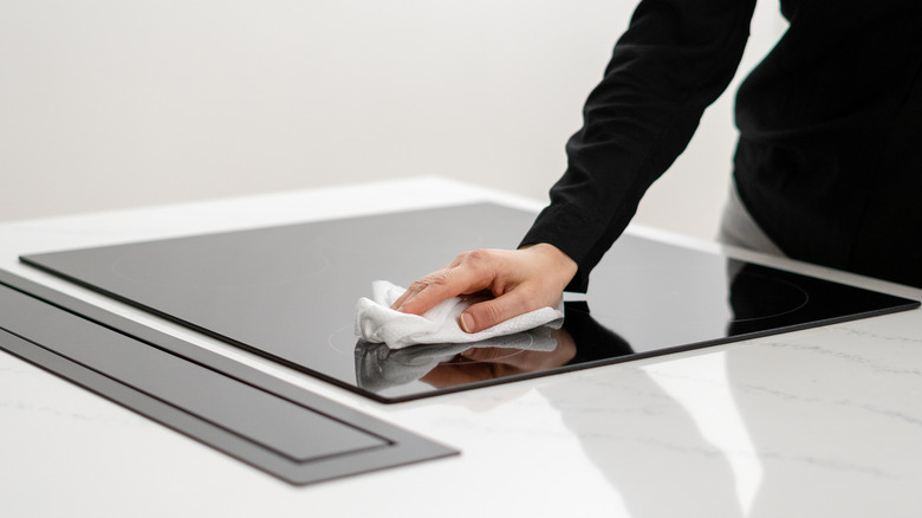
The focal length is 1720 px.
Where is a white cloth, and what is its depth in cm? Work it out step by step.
Location: (435, 321)
Edges: (357, 318), (560, 323)
Apparent size = sqrt((560 - 357)^2 + (323 - 318)^2) = 203 px
Real size ≈ 16.9 cm
Distance from the camera = focal length * real size / apparent size = 1720 * 16.9 / 203 = 143.2 cm
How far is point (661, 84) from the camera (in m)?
1.695
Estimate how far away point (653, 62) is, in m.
1.700
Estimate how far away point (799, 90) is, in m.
1.837
